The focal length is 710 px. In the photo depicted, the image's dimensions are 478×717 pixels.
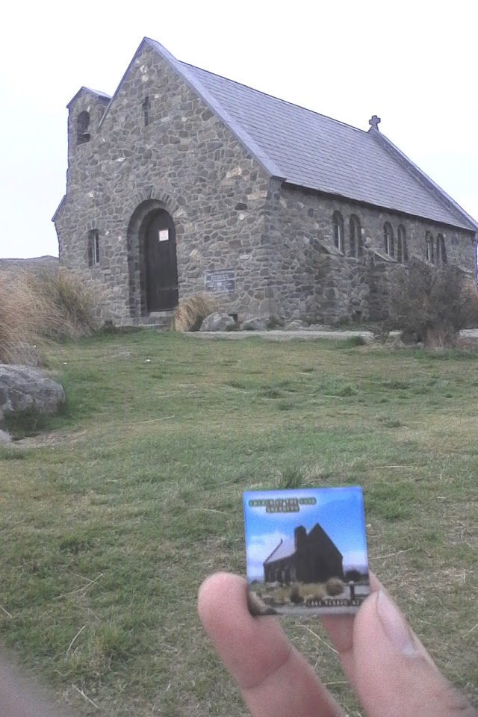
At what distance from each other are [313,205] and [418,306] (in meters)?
7.69

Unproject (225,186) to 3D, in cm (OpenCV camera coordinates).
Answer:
(-34, -423, 1741)

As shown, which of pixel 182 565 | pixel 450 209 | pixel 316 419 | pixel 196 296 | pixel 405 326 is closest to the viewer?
pixel 182 565

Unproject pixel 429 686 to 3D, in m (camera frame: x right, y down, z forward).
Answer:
(0.29, 0.50, 1.08)

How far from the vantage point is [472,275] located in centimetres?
2280

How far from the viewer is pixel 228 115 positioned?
17938mm

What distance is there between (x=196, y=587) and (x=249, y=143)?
15.3 metres

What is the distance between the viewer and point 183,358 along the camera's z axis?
1013 cm

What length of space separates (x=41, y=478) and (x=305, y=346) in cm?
808

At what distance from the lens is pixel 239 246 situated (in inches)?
678

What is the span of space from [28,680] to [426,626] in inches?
56.3

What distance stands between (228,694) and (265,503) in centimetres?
149

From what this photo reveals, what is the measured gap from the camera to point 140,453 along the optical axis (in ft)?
16.1

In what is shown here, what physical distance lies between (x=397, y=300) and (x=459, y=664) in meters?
9.19

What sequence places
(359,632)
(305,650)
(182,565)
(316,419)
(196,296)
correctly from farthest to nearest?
(196,296) > (316,419) > (182,565) > (305,650) > (359,632)

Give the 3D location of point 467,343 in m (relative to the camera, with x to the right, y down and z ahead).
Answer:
(3.72, -0.25, 11.52)

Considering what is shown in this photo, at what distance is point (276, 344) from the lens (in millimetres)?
12328

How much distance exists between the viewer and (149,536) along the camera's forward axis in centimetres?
337

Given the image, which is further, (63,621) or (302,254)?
(302,254)

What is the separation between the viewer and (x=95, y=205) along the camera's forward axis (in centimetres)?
2091

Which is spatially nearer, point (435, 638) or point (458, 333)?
point (435, 638)

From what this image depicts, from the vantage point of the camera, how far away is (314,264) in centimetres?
1792

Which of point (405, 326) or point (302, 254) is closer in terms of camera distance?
point (405, 326)
